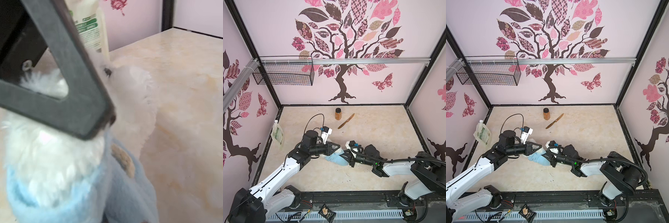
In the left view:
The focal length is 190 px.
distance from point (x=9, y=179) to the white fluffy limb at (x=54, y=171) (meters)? 0.018 m
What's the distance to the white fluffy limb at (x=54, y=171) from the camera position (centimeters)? Close to 5.8 cm.
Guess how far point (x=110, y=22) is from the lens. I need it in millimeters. The camera is 654 mm from point (x=110, y=22).
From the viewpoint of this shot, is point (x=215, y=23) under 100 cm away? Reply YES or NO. YES
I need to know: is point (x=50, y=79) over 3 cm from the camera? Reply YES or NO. YES
